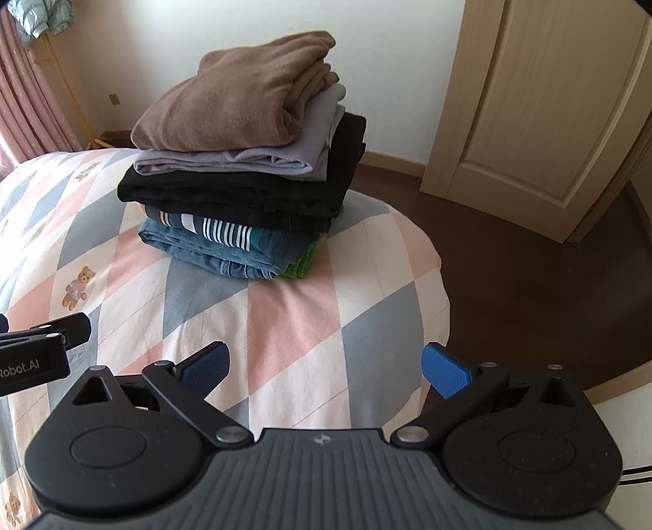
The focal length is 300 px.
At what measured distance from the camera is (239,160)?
268 mm

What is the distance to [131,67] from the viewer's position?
1.141m

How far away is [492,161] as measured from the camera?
1066 mm

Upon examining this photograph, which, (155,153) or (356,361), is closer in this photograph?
(155,153)

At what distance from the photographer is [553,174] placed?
3.216 feet

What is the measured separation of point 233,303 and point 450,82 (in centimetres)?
101.4

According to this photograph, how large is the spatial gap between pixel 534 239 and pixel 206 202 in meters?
1.477

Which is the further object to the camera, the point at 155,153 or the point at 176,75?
the point at 176,75

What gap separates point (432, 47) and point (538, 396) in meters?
1.229

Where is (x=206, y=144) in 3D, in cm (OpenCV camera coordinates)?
(-11.3, -12.6, 25.1)

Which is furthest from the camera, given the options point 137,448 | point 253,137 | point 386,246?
point 386,246

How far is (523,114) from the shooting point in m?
0.832

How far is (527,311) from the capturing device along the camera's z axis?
1.060 meters

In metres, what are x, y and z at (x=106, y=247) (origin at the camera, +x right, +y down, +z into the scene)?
(-0.379, -0.054, 0.422)

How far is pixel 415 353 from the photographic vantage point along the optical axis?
379mm

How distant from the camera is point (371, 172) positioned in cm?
141.1

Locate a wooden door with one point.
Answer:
(542,102)

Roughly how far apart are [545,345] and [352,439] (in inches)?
51.57
